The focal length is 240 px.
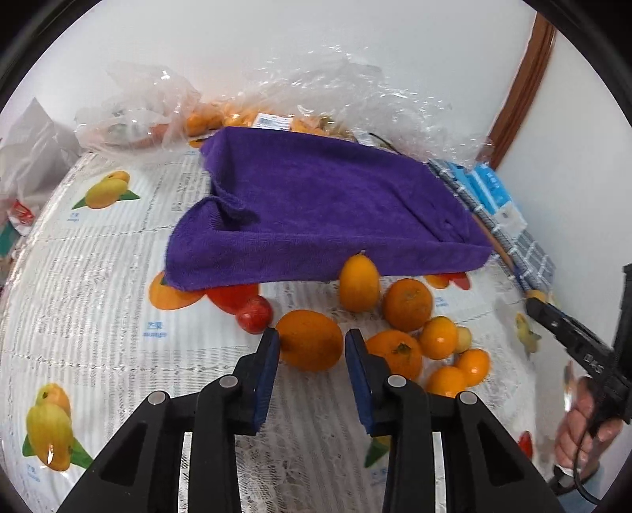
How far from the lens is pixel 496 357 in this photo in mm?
190

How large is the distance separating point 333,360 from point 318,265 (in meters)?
0.078

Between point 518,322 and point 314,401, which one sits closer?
point 314,401

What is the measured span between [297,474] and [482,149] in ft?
2.790

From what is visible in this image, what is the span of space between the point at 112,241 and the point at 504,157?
90.4cm

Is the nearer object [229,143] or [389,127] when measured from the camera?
[229,143]

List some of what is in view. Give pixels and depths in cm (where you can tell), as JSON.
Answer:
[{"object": "small red fruit", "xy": [255, 314], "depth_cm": 14.3}, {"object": "oval yellow-orange fruit", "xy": [360, 282], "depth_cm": 16.7}, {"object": "persimmon-like fruit", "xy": [395, 353], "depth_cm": 12.8}, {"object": "purple towel", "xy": [324, 213], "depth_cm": 23.9}, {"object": "large orange", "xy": [310, 339], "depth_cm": 11.4}, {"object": "desk", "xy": [99, 276]}]

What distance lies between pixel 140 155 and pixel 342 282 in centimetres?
30.5

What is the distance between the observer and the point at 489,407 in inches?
5.91

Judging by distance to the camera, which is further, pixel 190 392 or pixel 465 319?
pixel 465 319

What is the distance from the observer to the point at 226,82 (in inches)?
12.25

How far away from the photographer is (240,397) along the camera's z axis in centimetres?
7.2

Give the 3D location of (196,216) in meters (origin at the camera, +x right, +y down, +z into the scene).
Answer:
(-0.080, -0.040, 0.150)

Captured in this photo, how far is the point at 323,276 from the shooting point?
18.9 centimetres

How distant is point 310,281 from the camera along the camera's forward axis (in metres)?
0.190

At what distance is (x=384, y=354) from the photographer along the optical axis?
0.129 m

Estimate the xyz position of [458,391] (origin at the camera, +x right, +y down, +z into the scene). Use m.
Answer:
(0.100, 0.081, 0.130)

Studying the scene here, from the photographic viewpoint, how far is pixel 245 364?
3.47 inches
